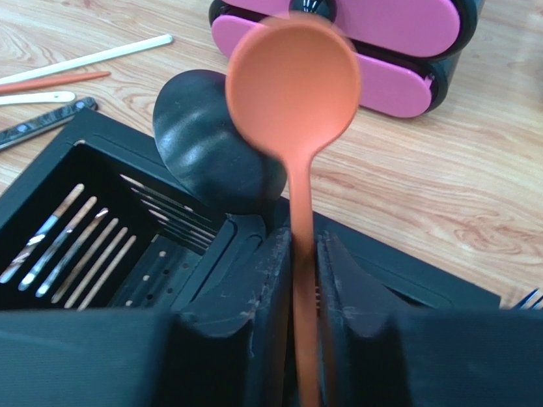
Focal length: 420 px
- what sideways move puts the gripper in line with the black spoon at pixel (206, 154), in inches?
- Probably 1.2 inches to the left.
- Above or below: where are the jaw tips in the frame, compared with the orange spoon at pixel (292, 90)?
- The jaw tips appear below the orange spoon at pixel (292, 90) in the frame.
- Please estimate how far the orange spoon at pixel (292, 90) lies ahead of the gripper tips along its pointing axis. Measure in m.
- Roughly 0.018 metres ahead of the tips.
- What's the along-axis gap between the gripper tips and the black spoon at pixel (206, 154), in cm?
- The black spoon at pixel (206, 154) is 1.4 centimetres ahead.
